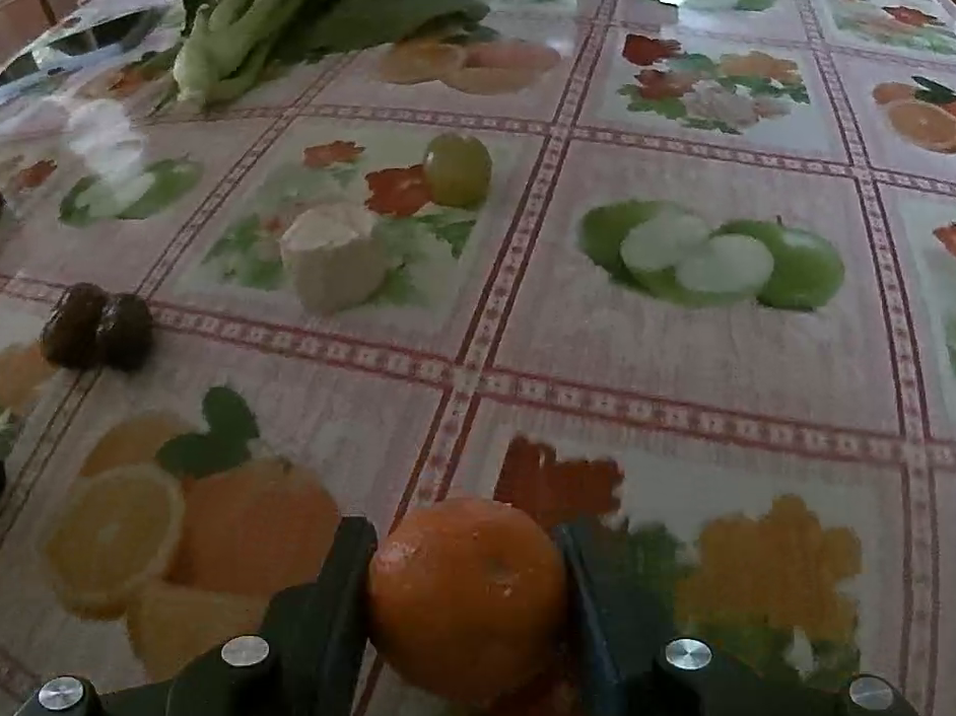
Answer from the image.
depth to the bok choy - 279mm
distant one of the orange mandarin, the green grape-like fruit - the green grape-like fruit
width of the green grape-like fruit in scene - 23mm
